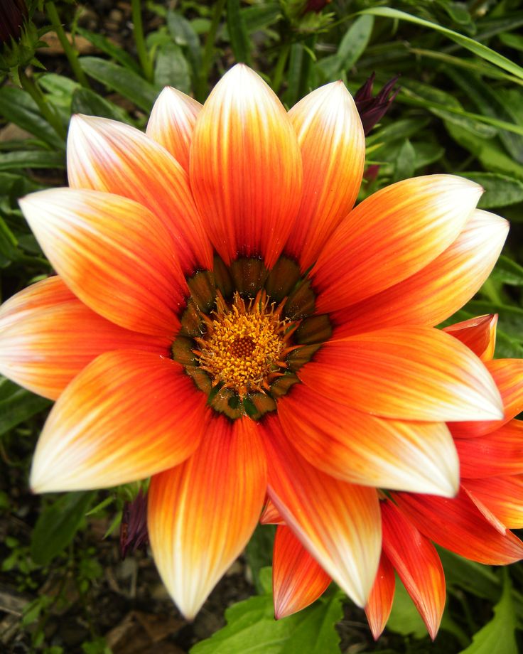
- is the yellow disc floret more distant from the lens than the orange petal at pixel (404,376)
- Yes.
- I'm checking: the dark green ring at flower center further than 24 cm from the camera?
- No.
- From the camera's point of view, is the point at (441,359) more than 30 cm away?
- No.
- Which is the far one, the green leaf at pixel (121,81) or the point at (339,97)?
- The green leaf at pixel (121,81).
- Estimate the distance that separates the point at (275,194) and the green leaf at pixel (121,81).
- Roughly 7.1 cm.
